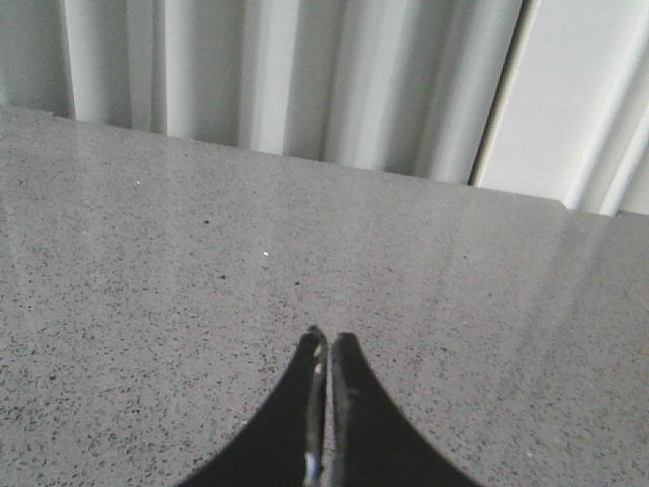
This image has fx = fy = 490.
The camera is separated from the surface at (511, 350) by 372 mm.
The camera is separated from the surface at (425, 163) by 678 mm.
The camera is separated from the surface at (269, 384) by 309 mm.
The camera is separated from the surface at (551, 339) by 390 mm.
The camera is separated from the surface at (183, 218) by 474 mm.
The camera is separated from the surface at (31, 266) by 377 mm.
